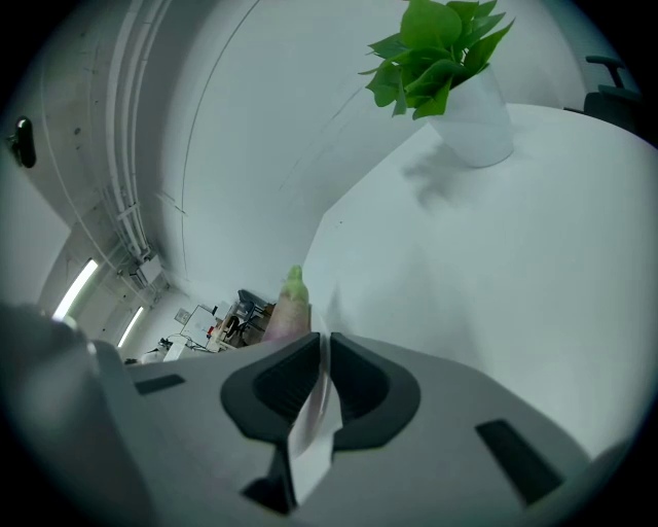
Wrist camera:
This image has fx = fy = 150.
<question>How far away does the surface at (277, 274) sit from the point where this was shot?</question>
<answer>Maybe 2208 mm.</answer>
<question>Relative to the camera, is the eggplant farther off than the surface at (403, 237)? If it isn't there, say "missing".</question>
<answer>no</answer>
